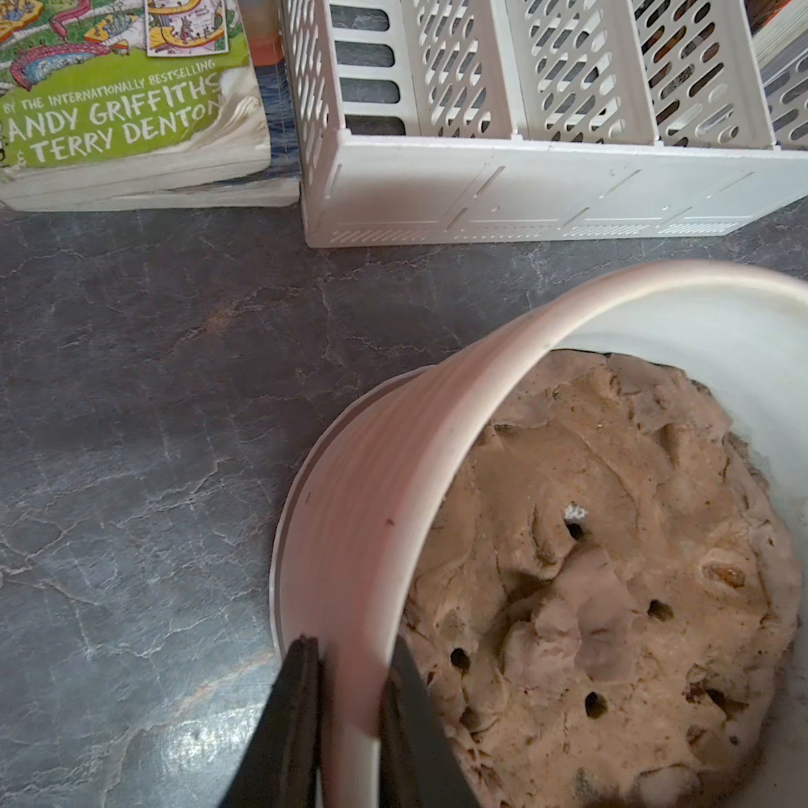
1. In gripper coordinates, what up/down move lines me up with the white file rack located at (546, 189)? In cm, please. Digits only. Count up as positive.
7.3
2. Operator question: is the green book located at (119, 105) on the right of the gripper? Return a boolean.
false
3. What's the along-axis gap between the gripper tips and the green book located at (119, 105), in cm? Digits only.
18.4
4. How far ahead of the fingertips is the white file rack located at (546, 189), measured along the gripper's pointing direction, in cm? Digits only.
20.1
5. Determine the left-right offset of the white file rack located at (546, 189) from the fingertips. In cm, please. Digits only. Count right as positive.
10.6
